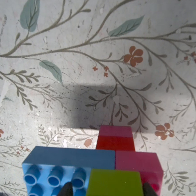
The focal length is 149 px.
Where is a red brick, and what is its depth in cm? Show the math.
Position in the image: (115, 143)
Endpoints: (98, 137), (133, 139)
Size in pixels = √((133 - 98)² + (139 - 137)²) = 35 px
True size ≈ 3.2 cm
Depth = focal length × true size / size in pixels = 149 × 3.2 / 35 = 13.6 cm
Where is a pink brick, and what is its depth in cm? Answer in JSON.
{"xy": [139, 164], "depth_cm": 10.5}
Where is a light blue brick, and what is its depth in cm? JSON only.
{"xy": [51, 180], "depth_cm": 10.1}
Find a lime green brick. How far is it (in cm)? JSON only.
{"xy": [115, 189], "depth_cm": 8.3}
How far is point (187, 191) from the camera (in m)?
0.176
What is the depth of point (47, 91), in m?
0.144
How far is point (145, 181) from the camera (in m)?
0.099
